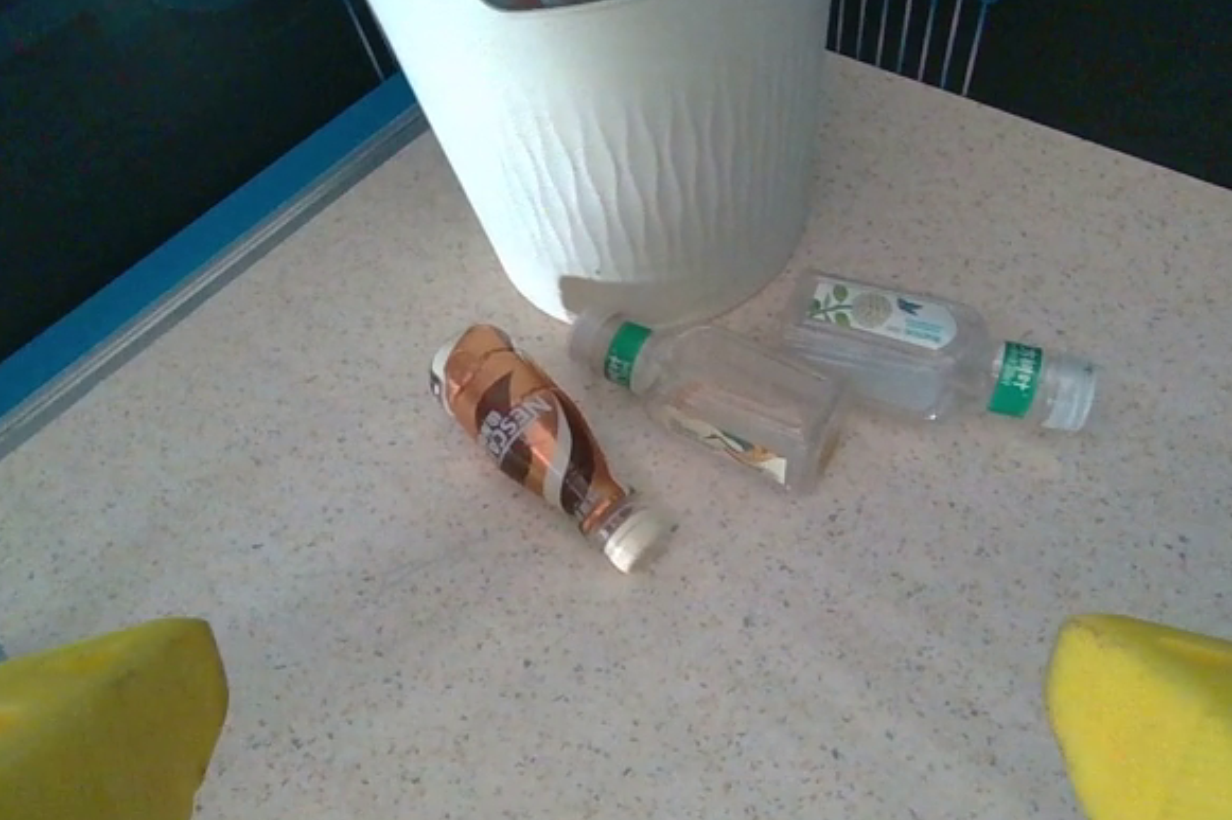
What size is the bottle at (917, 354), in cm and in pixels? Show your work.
Physical span ≈ 16.2 cm
Edges: (785, 318), (1094, 402)
Span in the image = √((1094 - 785)² + (402 - 318)²) = 320 px
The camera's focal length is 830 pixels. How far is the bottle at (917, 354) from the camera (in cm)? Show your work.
Depth = focal length · physical span / span in the image = 830 · 16.2 / 320 = 42.0 cm
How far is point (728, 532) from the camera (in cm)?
45.0
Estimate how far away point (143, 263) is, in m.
0.673
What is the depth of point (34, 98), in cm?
56.3
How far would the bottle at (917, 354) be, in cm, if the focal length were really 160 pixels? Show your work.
Depth = focal length · physical span / span in the image = 160 · 16.2 / 320 = 8.1 cm
